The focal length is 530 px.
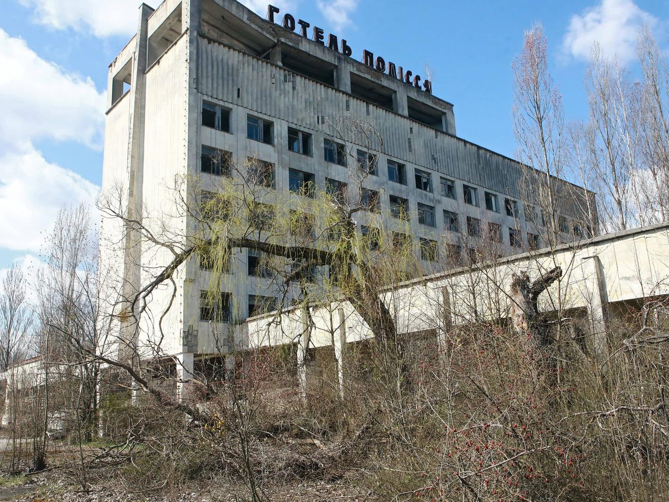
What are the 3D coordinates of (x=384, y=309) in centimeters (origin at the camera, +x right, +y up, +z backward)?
(107, -123, -1122)

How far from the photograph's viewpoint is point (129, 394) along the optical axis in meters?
12.2

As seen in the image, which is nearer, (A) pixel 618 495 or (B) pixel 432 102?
(A) pixel 618 495

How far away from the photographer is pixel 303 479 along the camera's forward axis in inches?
375

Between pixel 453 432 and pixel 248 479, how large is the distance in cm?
305

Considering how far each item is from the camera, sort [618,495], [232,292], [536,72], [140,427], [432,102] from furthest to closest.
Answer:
[432,102], [536,72], [232,292], [140,427], [618,495]

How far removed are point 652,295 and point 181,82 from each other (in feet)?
75.9

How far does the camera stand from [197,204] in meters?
15.1

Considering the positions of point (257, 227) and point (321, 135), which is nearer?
point (257, 227)

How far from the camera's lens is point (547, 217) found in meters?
19.9

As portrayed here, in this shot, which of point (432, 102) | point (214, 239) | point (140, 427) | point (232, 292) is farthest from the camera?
point (432, 102)

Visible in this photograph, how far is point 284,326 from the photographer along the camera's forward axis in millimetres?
19825

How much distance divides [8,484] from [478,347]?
397 inches

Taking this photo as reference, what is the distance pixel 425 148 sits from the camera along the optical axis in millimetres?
34721

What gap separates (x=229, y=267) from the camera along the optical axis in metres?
13.4

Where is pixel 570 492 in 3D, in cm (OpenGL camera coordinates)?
(269, -276, -605)

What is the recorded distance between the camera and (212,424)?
30.5 feet

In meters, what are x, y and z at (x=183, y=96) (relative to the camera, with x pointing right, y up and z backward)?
(-7.18, 7.34, -25.06)

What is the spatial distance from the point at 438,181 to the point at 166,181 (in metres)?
17.8

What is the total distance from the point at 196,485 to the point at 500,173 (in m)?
35.1

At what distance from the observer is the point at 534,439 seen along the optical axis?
19.7 ft

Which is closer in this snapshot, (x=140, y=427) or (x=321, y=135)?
(x=140, y=427)

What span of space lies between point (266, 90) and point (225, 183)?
14751mm
